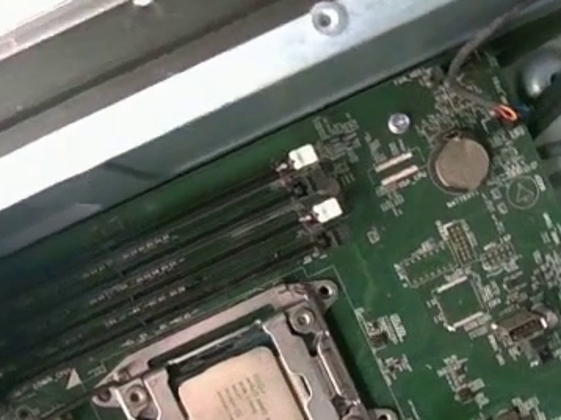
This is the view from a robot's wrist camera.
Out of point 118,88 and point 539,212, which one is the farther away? point 539,212
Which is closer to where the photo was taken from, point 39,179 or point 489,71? point 39,179
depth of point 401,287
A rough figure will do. 24 cm
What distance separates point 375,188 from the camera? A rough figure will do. 24 cm
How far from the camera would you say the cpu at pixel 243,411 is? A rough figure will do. 23 cm
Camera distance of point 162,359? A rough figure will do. 24 cm
